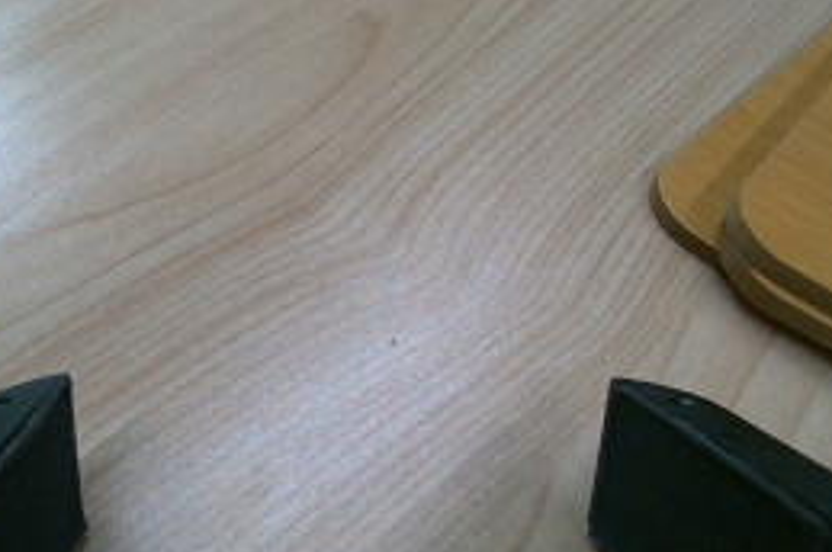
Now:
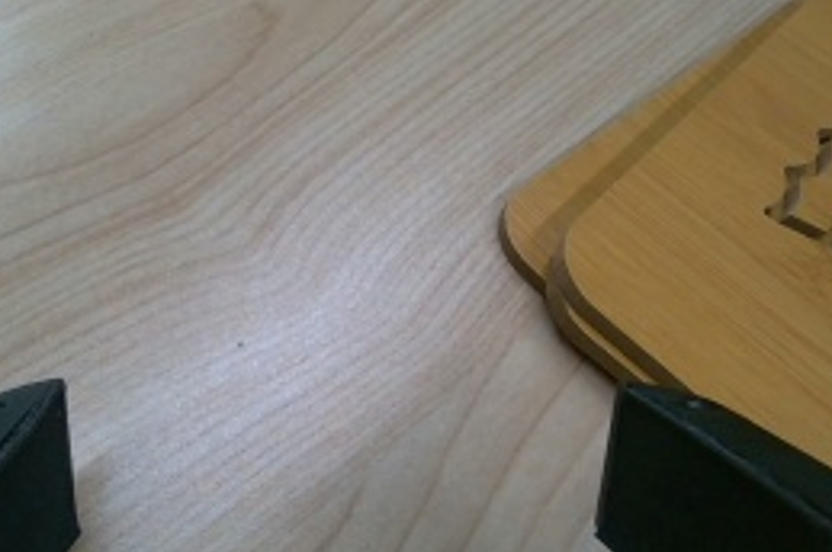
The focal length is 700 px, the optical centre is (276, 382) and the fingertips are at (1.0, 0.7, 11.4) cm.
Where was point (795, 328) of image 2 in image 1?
out of view
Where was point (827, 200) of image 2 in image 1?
out of view
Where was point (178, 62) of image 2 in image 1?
[289, 76]
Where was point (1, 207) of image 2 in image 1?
[131, 225]
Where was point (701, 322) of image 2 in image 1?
out of view
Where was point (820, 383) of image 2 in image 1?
out of view
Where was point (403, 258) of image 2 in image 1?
[553, 241]
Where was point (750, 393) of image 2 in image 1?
out of view
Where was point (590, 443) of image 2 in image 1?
[803, 419]
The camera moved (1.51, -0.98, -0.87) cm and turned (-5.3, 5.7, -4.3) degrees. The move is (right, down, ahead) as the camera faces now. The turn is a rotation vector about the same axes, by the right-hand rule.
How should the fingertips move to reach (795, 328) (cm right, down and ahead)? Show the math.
Same point in image 1: out of view, so can't triangulate
Depth by eye ≈ 13.4 cm
Right of the camera = (x - centre x) · depth / focal length = (795 - 276) · 13.4 / 700 = 9.9 cm
Down from the camera = (y - centre y) · depth / focal length = (328 - 382) · 13.4 / 700 = -1.0 cm
From the fingertips = (right, down, depth) - fingertips = (9.9, -1.0, 13.4) - (1.0, 0.7, 11.4) = (8.9, -1.7, 2.0) cm
Would the fingertips close on that exact spot? no
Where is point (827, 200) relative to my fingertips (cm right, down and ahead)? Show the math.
Same point in image 1: out of view, so can't triangulate
Depth by eye ≈ 14.8 cm
Right of the camera ≈ 11.8 cm
Down from the camera ≈ -3.9 cm
From the fingertips = (right, down, depth) - fingertips = (11.8, -3.9, 14.8) - (1.0, 0.7, 11.4) = (10.8, -4.6, 3.4) cm
Would the fingertips close on that exact spot? no
